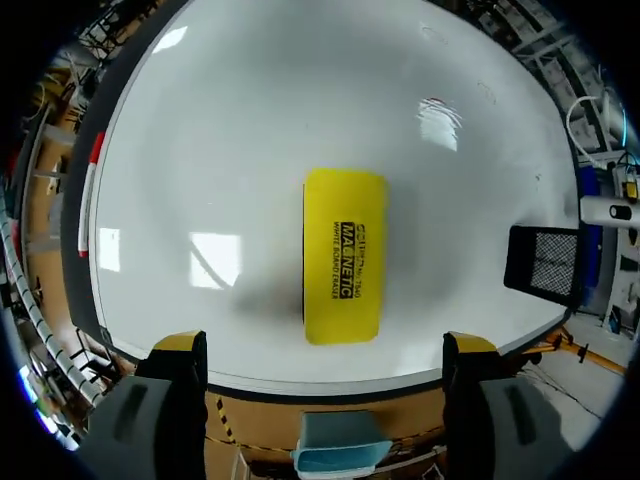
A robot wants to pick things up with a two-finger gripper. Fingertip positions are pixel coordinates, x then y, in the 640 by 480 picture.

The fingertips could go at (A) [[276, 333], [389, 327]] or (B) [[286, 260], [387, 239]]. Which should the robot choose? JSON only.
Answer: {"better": "B", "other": "off_balance"}

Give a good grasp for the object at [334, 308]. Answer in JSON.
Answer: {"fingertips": [[286, 258], [387, 257]]}

